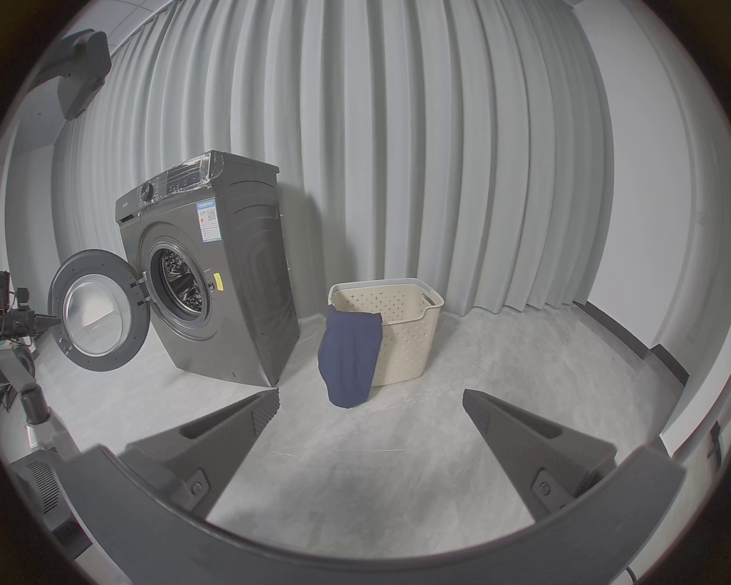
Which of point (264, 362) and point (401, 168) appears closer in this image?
point (264, 362)

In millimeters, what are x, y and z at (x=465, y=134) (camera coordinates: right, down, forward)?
(504, -800, 775)

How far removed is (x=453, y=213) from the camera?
926 millimetres

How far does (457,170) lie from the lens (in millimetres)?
834

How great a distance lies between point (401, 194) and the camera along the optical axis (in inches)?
34.82

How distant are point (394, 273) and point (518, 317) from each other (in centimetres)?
93.1

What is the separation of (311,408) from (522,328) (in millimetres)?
1253

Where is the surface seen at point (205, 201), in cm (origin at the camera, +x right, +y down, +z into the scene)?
(-41.9, -23.6, 39.7)

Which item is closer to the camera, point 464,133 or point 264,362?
point 264,362

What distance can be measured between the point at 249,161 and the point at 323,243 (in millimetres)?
510

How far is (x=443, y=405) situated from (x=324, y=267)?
831mm

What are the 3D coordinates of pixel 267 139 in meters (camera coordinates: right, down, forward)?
(-0.488, -0.751, 0.764)

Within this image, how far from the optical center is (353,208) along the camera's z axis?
0.955 metres

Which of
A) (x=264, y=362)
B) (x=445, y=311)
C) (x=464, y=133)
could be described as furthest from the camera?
(x=445, y=311)

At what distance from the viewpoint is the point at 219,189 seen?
401 millimetres

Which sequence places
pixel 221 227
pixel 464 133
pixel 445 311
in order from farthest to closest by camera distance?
1. pixel 445 311
2. pixel 464 133
3. pixel 221 227

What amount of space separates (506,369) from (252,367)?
1.078 m

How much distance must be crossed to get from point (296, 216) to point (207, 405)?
956 millimetres

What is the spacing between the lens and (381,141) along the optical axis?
0.780 m

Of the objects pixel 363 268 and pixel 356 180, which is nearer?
pixel 356 180

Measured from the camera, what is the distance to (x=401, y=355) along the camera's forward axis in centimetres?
68.5

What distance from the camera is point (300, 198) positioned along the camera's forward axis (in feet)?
3.023

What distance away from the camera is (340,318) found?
56.2cm
